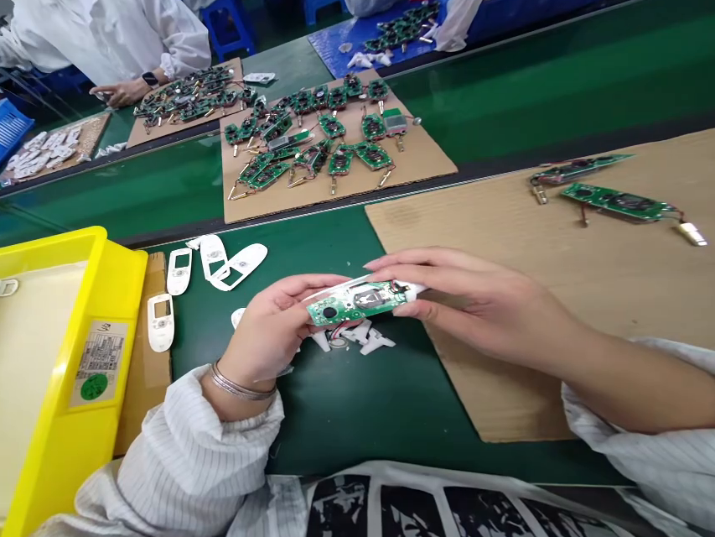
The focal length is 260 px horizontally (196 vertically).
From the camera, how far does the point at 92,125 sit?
558mm

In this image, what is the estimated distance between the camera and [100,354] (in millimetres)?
224

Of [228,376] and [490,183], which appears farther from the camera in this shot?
[490,183]

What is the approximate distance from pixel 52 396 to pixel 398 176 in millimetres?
478

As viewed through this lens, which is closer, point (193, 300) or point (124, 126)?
point (193, 300)

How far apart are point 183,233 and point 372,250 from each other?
0.288 m

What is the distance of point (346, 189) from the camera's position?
0.358 meters

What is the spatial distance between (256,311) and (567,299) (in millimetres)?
274

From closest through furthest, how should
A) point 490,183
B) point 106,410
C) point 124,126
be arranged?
point 106,410
point 490,183
point 124,126

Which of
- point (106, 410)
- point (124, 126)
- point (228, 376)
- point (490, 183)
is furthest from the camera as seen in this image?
point (124, 126)

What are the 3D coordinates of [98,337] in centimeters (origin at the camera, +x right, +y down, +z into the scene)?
(-28.2, 10.6, 22.4)

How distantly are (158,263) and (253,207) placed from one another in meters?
0.183

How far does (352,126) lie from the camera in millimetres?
419

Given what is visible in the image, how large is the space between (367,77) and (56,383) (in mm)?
716

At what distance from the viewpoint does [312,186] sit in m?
0.366

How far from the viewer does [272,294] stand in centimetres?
21.5

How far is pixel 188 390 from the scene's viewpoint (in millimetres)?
177

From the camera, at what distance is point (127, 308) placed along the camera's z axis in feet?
0.879

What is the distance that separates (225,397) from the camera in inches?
7.45

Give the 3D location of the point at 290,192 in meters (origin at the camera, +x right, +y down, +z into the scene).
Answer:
(-0.093, -0.145, 0.363)

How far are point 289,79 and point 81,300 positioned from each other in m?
0.699

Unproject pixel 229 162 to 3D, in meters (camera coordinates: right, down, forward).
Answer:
(-0.217, -0.249, 0.405)
